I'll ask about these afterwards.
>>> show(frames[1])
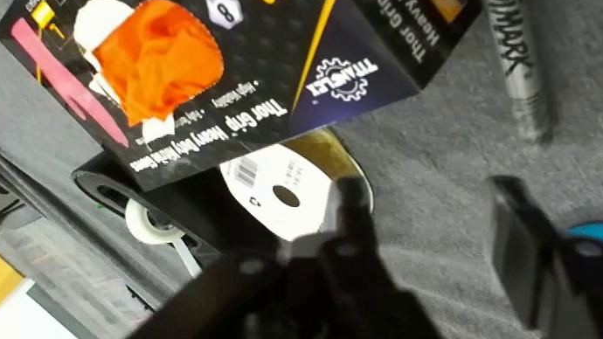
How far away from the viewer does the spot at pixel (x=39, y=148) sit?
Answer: I'd estimate 0.602m.
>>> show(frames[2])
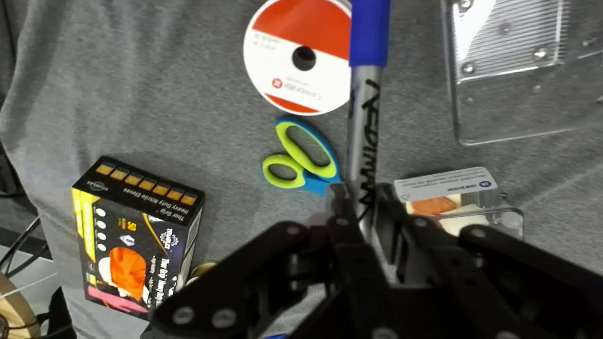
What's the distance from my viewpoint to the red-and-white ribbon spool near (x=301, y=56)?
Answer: Roughly 0.275m.
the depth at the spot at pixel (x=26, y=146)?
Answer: I'd estimate 0.423m.
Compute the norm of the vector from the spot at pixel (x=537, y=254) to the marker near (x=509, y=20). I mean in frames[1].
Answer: roughly 0.127m
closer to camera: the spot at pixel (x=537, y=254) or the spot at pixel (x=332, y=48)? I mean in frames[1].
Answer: The spot at pixel (x=537, y=254) is in front.
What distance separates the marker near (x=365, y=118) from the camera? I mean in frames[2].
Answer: Approximately 0.148m.
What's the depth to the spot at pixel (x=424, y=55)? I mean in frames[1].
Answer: Roughly 0.231m.
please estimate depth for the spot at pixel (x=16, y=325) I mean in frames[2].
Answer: Maybe 0.704m.
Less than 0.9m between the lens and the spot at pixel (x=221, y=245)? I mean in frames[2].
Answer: yes
